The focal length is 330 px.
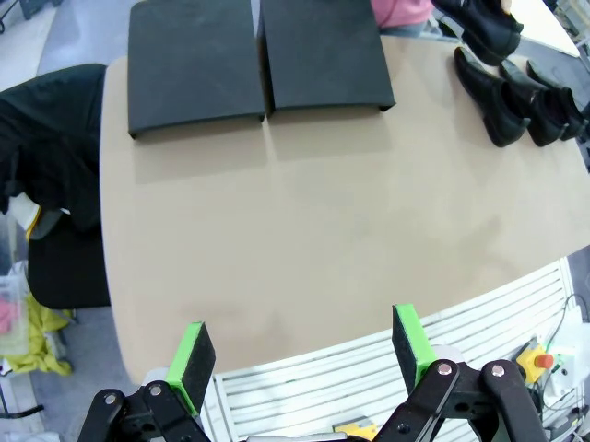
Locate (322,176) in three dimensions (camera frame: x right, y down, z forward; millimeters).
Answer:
(42, -83, 551)

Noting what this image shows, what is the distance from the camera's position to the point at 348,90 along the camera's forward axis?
20.59 inches

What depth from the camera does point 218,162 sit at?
526 millimetres

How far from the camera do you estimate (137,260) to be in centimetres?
46.7

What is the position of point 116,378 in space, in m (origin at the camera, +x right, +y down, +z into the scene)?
(-0.770, 0.651, 1.187)

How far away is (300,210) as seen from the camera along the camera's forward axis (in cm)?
53.1

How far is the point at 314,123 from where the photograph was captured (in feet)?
1.879

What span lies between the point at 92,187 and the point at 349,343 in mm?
773

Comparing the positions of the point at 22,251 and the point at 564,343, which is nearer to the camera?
the point at 564,343

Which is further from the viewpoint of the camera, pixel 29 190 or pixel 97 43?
pixel 97 43

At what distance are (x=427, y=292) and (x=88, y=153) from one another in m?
0.858

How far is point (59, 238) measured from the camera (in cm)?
88.9

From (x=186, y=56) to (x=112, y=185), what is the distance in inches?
9.36

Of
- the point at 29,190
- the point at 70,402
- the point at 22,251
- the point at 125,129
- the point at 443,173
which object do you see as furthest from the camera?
the point at 22,251

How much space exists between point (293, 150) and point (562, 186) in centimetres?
70.6

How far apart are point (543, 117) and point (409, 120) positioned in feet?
1.241

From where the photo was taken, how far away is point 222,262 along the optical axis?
1.608ft

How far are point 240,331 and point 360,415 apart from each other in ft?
1.102

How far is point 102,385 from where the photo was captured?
3.822 ft

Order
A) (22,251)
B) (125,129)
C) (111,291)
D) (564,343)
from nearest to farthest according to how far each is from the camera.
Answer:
(111,291)
(125,129)
(564,343)
(22,251)

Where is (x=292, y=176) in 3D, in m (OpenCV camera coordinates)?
(-0.007, -0.082, 0.542)

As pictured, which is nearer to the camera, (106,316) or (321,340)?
(321,340)

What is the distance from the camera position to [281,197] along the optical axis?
530 millimetres
